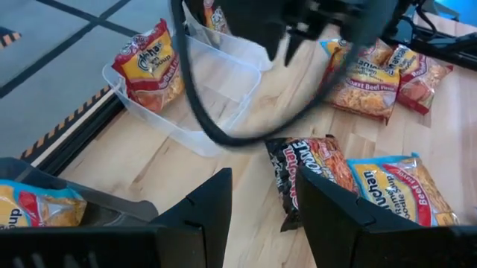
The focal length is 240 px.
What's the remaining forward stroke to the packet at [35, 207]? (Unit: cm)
Depth-wise, along the approach, the packet at [35, 207] lies in front of the fingers by 10.9 centimeters.
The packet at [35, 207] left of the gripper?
Yes.
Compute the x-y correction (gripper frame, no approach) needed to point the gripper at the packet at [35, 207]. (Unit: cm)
To center the packet at [35, 207] on the tool axis, the gripper moves 22.2 centimeters to the left and 9.8 centimeters down.
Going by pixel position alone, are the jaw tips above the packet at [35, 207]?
Yes.
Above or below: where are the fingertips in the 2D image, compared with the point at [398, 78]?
The fingertips appear below the point at [398, 78] in the 2D image.
